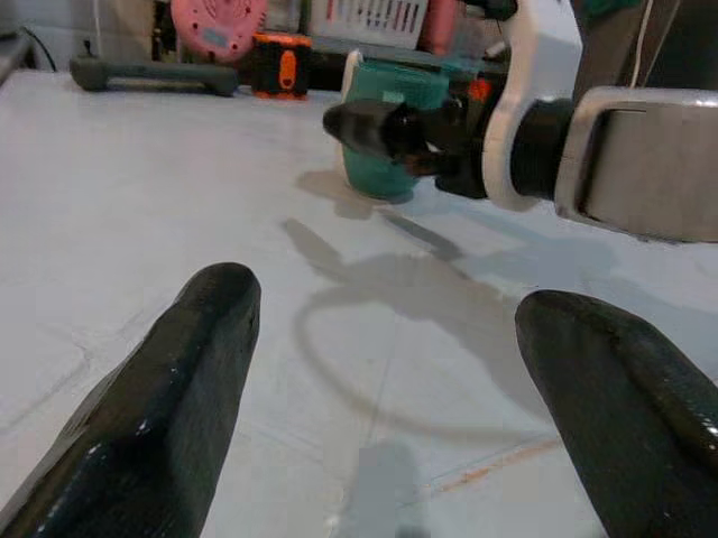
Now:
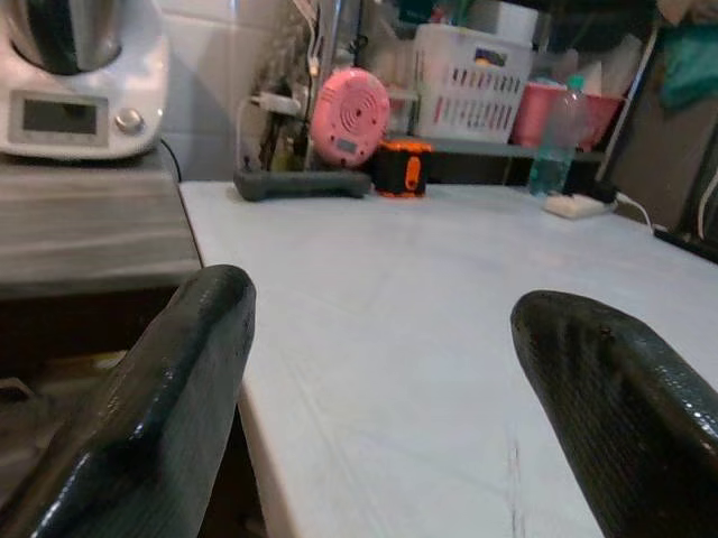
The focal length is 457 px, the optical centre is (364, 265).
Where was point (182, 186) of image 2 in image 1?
[17, 73]
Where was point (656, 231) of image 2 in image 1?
hidden
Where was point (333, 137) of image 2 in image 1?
[196, 25]
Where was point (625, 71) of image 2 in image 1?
out of view
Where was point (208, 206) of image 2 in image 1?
[27, 92]
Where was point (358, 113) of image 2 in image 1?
[227, 0]
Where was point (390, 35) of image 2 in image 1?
out of view
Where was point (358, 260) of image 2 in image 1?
[162, 145]
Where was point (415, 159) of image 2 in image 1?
[290, 54]
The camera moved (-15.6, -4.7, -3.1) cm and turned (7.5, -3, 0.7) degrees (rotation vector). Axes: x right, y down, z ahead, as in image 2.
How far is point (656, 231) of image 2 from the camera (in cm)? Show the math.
Same point in image 1: hidden, so can't triangulate
Estimated depth ≈ 73.4 cm
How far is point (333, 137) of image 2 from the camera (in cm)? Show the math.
Same point in image 1: (196, 25)
Lens distortion: small
Without the rotation = (196, 25) rotated by (-7.5, 3, -0.7) degrees = (229, 102)
Parallax in x = 229 - 333 = -104 px
Pixels from centre = 229 - 364 = -135 px
Depth = (focal length × move right - pixels from centre × move ahead) / parallax = (457 × (-15.6) - (-135) × (-3.1)) / (-104) = (-7129.2 - 418.5) / (-104) = -7547.7 / (-104) = 72.6 cm
